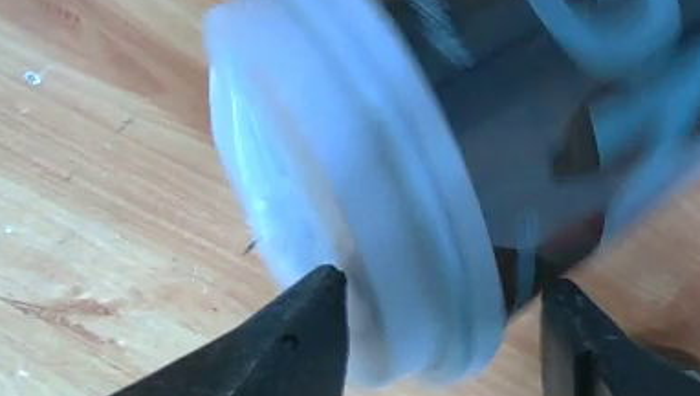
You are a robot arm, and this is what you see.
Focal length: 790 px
In this image, the depth of the point at (671, 120) is roughly 148 millimeters.
Relative to the camera, the point at (99, 191) sits at a depth of 195 millimeters.
Of the point at (415, 263) and the point at (66, 200), the more remote from the camera is the point at (66, 200).
A straight line from the point at (460, 391) to the point at (415, 263) would be 133 millimeters long.
In the depth comparison of the point at (460, 391) and the point at (107, 99), the closer one is the point at (107, 99).
The segment joining the point at (99, 191) and the point at (66, 200) has a length of 7 millimeters.
The camera sees the point at (660, 371) at a depth of 90 millimeters.
